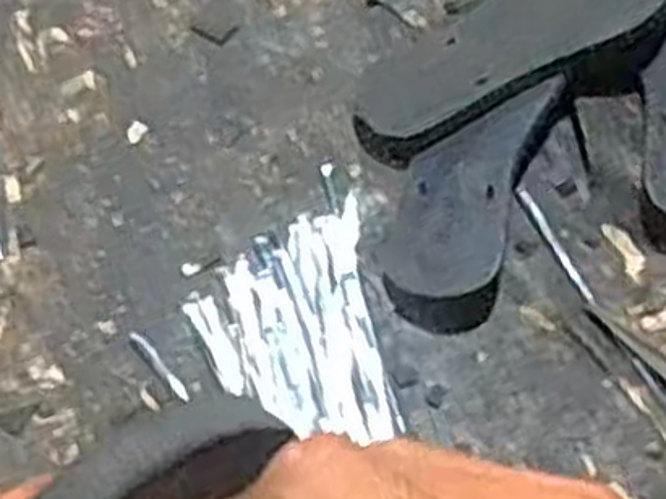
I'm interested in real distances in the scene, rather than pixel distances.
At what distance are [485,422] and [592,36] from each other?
0.263 metres

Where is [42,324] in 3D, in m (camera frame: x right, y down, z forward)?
(-0.170, 0.044, 0.685)

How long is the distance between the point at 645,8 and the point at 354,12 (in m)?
0.194

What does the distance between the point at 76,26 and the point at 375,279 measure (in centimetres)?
26.9

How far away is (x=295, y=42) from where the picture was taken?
76.9cm

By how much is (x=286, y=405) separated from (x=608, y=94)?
0.942 feet

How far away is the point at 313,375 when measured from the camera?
663mm

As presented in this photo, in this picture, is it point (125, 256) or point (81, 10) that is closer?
point (125, 256)

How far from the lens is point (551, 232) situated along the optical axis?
0.715 m

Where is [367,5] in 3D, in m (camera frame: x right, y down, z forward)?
(0.023, -0.167, 0.783)

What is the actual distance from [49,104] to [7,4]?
0.277 ft

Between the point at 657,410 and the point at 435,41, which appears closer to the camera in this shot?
the point at 657,410

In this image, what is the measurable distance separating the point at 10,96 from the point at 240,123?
15.1 centimetres

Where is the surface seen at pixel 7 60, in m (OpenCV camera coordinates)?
(-0.213, -0.124, 0.762)

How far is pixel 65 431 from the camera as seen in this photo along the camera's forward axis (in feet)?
2.162

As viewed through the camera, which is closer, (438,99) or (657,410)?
(657,410)

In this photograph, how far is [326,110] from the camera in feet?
2.437

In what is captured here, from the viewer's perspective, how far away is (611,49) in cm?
73.5

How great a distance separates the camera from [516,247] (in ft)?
2.331

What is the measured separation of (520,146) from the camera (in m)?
0.725

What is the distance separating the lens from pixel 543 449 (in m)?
0.661
